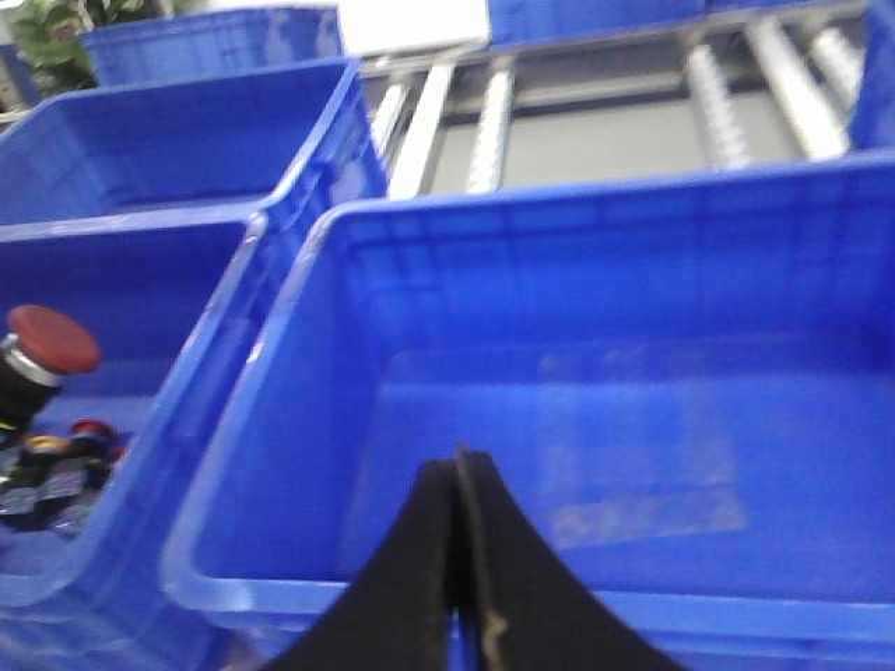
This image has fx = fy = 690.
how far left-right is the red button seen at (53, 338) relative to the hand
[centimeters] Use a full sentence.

Seen from the wrist camera, the red button seen at (53, 338) is offset from the fingertips by 16 cm left.

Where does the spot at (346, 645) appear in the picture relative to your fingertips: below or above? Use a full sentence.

The spot at (346, 645) appears below the fingertips in the picture.

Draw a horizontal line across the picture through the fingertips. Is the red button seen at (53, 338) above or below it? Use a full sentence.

The red button seen at (53, 338) appears above the fingertips in the picture.

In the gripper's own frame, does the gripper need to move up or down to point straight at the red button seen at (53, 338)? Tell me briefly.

It's down in the gripper's frame.

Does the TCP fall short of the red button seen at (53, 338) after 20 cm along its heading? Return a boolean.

False

